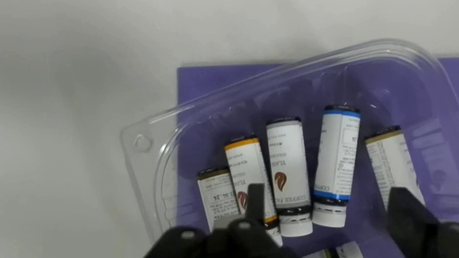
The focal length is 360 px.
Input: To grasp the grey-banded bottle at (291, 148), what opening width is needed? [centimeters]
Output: approx. 2.3 centimeters
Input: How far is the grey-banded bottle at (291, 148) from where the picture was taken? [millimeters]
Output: approx. 229 millimeters
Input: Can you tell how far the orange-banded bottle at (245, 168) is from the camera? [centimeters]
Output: approx. 23.2 centimeters
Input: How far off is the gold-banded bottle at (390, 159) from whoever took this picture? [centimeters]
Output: approx. 22.3 centimeters
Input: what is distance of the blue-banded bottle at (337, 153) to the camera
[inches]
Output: approx. 8.9 inches
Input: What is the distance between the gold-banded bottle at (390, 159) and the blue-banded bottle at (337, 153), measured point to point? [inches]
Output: approx. 1.3 inches
